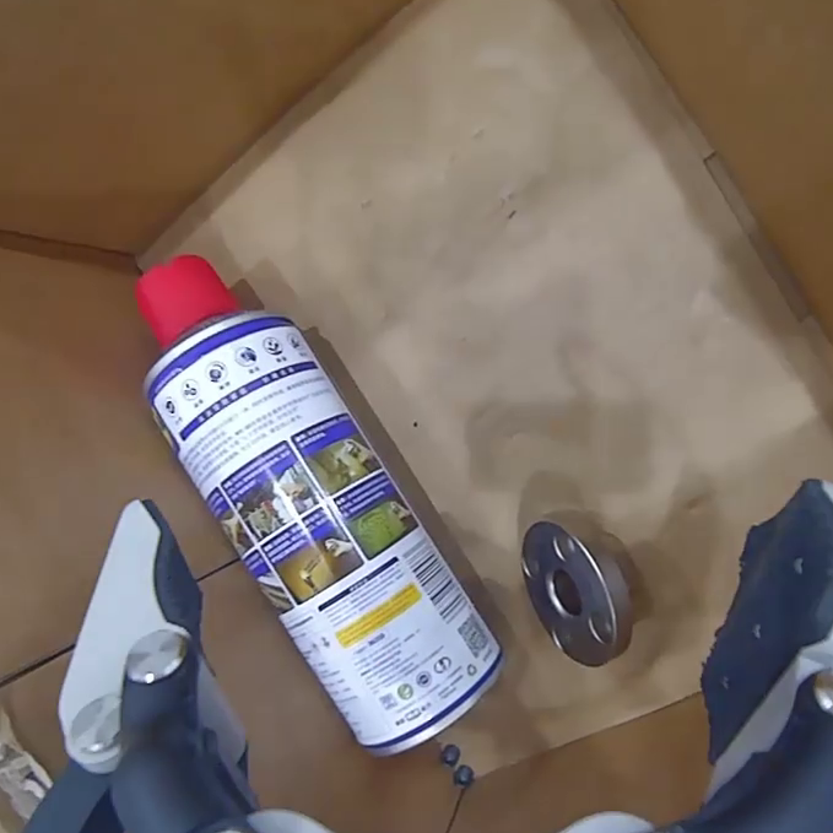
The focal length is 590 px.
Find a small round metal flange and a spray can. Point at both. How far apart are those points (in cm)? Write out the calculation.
Small round metal flange: at (574, 584), depth ≈ 21.1 cm
Spray can: at (259, 427), depth ≈ 19.5 cm
Offset in the image plane ≈ 12.1 cm
Depth offset = 21.1 - 19.5 = 1.6 cm
Total distance = √(offset in the image plane² + depth offset²) = √(12.1² + 1.6²) = 12.2 cm
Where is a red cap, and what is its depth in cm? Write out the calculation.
Pixel: (182, 292)
Edges: (142, 316), (219, 277)
Size in the image = √((219 - 142)² + (316 - 277)²) = 86 px
Actual size ≈ 3.1 cm
Depth = focal length · actual size / size in the image = 590 · 3.1 / 86 = 21.3 cm
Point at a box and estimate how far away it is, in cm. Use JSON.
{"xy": [607, 166], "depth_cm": 21.0}
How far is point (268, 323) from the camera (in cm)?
20.6
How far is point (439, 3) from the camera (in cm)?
21.0
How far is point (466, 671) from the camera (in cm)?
20.4
